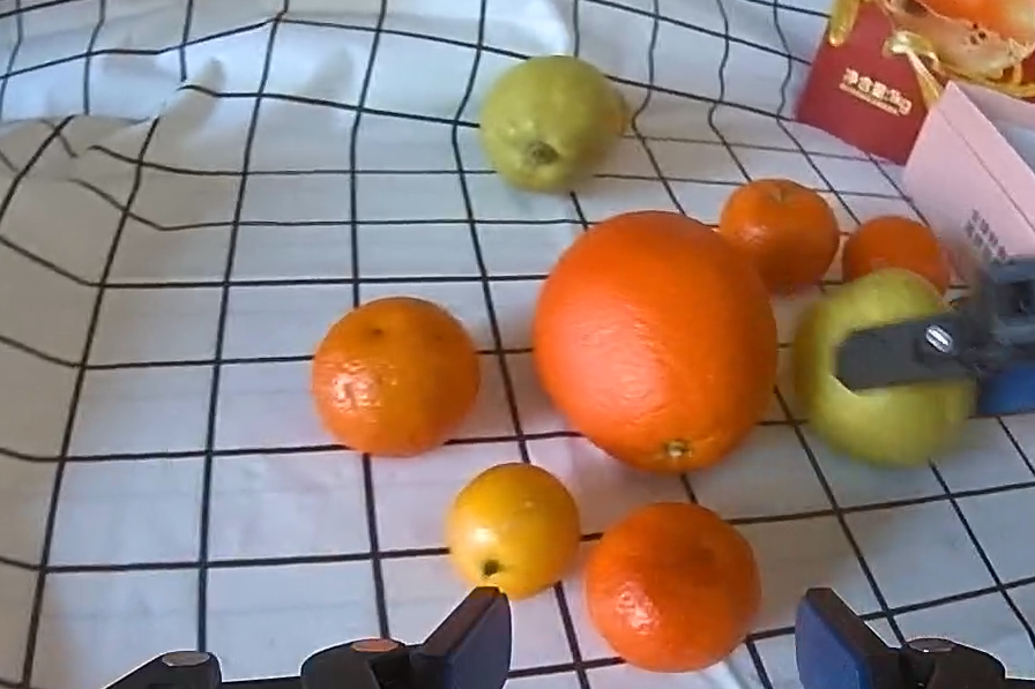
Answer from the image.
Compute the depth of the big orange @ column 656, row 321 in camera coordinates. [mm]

approx. 226 millimeters

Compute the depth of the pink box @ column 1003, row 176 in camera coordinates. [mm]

approx. 368 millimeters

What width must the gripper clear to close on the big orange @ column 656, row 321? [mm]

approx. 72 millimeters

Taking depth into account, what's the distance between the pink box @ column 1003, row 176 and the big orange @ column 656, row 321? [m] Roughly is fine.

approx. 0.23 meters

